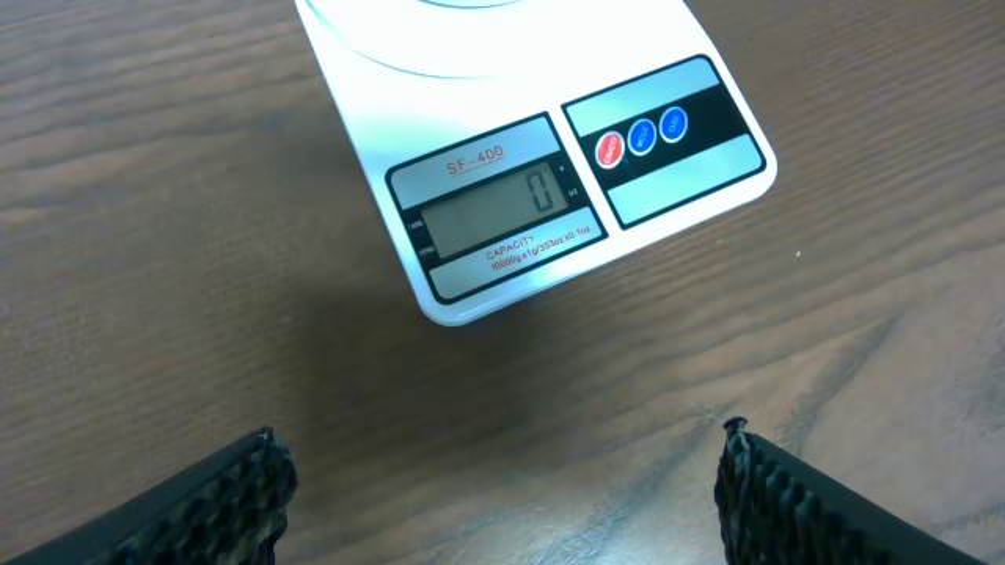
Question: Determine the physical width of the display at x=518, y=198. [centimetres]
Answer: 2.0

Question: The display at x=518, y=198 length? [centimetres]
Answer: 5.1

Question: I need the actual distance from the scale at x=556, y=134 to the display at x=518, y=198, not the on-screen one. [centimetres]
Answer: 3.1

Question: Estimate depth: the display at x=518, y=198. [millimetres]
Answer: 191

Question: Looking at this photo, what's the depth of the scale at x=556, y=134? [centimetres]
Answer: 19.7

